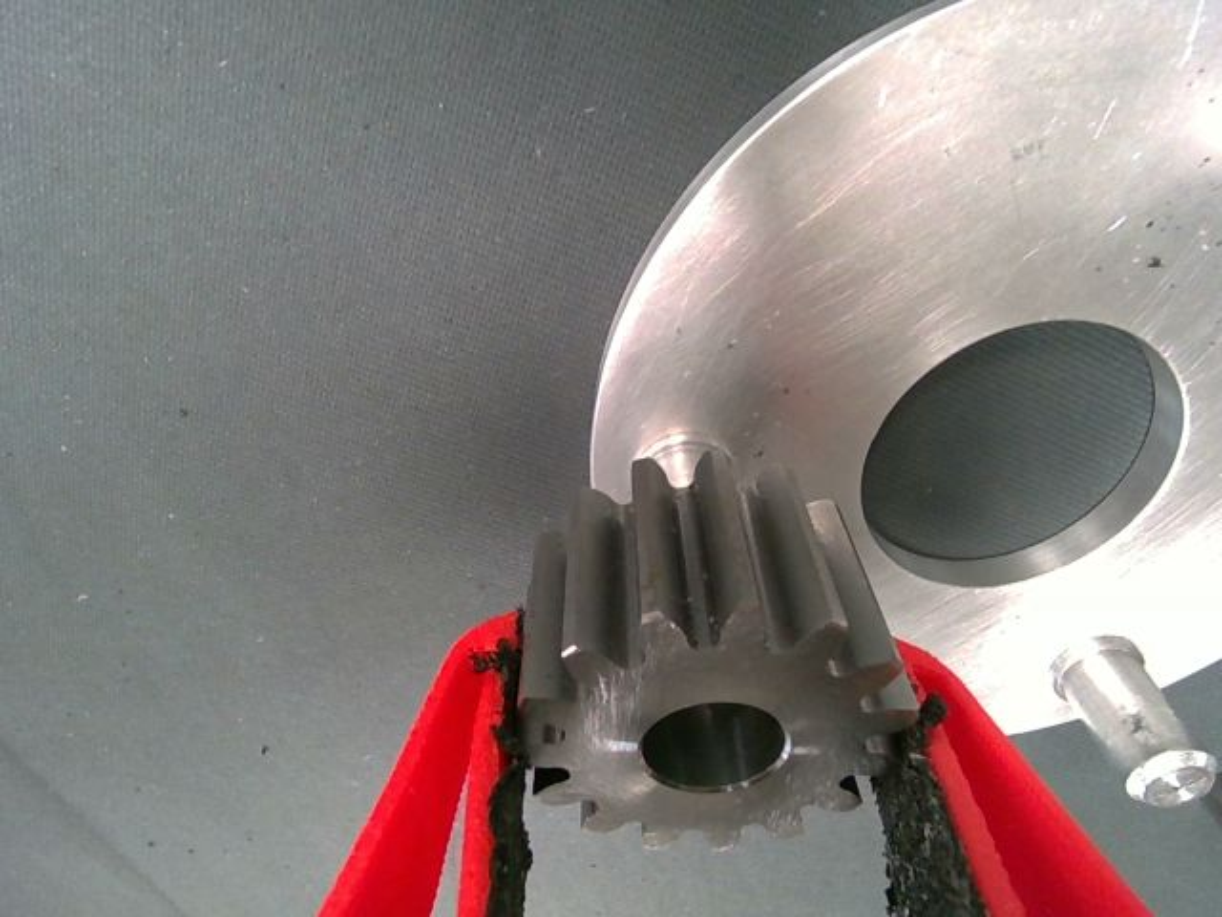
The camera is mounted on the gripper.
**How wide is the steel planetary gear near (715,677), for grasping purposes? Report lengths in inches.**
1.4 inches

